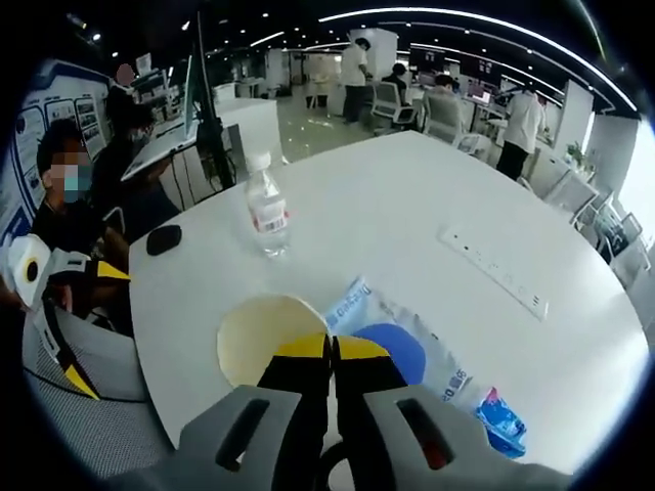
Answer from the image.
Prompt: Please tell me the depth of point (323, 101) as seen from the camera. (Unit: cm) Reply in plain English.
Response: Point (323, 101) appears at a camera distance of 427.7cm.

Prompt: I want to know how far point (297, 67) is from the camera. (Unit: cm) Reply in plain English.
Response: The depth at point (297, 67) is 422.0cm.

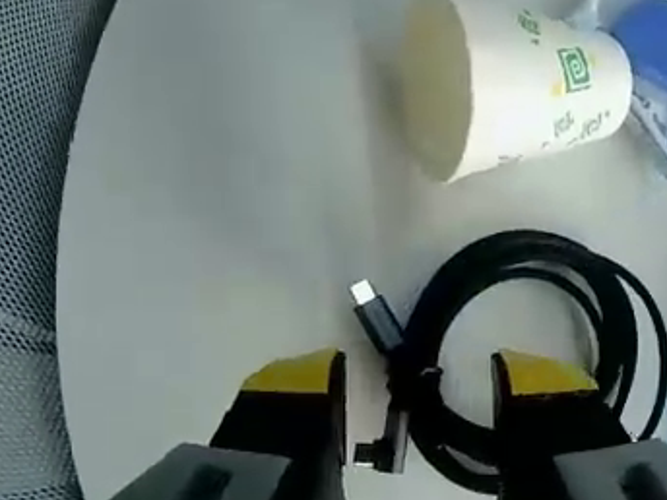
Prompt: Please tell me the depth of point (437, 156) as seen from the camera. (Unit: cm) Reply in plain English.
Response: Point (437, 156) appears at a camera distance of 14.4cm.

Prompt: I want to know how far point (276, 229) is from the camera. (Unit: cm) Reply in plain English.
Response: The depth at point (276, 229) is 15.3cm.

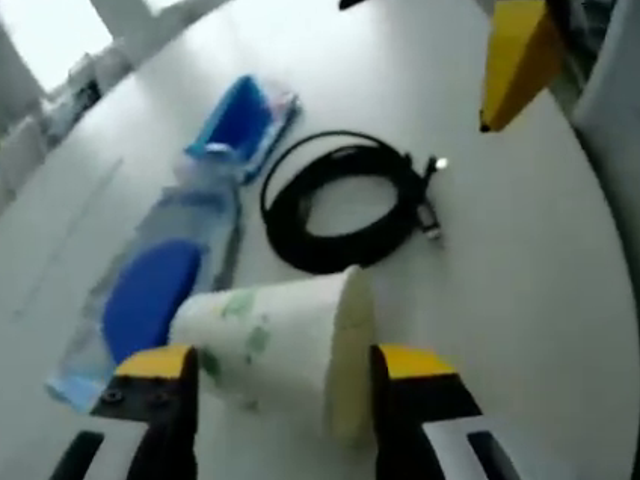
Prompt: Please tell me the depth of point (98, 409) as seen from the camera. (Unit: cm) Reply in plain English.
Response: Point (98, 409) appears at a camera distance of 6.5cm.

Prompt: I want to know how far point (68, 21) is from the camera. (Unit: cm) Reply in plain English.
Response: The depth at point (68, 21) is 193.5cm.

